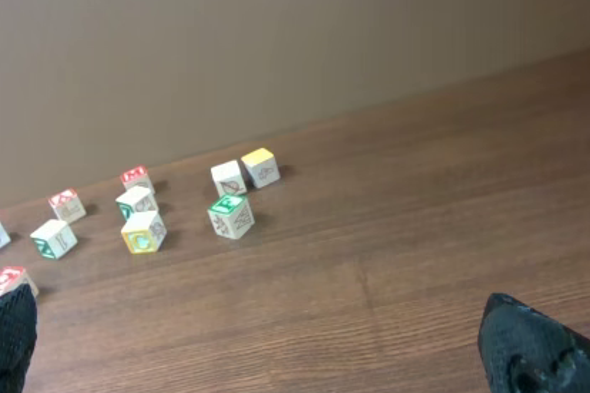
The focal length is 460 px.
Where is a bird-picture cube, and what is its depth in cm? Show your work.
Position in the image: (228, 212)
Edge pixels: (224, 195), (238, 239)
Size in pixels = sqrt((238 - 224)^2 + (239 - 195)^2) = 46 px
True size: about 4.4 cm
Depth = focal length * true size / size in pixels = 460 * 4.4 / 46 = 44.0 cm
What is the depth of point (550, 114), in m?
0.485
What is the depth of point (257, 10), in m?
0.569
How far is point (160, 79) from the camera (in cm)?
59.8
